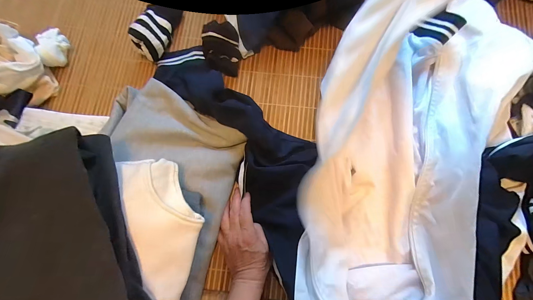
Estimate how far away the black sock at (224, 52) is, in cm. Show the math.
Edges: (216, 20), (226, 75)
Physical size ≈ 11.2 cm
Size in pixels = √((226 − 216)² + (75 − 20)²) = 56 px
Focal length ≈ 240 px
Distance from the camera = focal length × physical size / size in pixels = 240 × 11.2 / 56 = 48.0 cm
